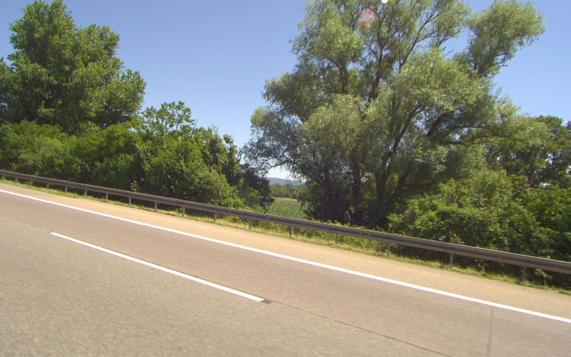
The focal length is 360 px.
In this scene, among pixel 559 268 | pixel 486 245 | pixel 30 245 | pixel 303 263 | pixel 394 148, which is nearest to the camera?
pixel 30 245

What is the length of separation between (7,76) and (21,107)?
148 inches

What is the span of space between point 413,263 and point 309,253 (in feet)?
11.9

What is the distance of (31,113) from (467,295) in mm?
45238

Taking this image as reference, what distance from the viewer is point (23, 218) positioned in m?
9.95

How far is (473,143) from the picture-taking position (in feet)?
74.2

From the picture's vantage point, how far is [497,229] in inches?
506

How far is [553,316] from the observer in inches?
289

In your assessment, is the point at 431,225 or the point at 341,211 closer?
the point at 431,225

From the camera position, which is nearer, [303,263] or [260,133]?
[303,263]

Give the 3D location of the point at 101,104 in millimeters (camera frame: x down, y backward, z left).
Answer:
(-8802, -44159, 22798)

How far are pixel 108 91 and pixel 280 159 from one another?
84.6 feet

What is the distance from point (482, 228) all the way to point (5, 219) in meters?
14.8

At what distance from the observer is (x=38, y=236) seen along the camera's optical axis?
7.61 meters

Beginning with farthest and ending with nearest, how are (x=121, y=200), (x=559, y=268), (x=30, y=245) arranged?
(x=121, y=200) → (x=559, y=268) → (x=30, y=245)

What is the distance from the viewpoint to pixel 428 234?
44.3 ft

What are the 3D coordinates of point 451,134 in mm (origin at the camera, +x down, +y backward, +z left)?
(-2822, -25617, -11217)

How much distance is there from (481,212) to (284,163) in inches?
645

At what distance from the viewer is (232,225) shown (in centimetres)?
1670

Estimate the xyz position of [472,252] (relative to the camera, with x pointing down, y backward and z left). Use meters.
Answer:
(2.25, -11.68, -5.85)

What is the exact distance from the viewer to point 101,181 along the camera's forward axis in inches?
894

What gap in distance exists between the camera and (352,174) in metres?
25.2

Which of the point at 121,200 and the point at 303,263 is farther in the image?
the point at 121,200
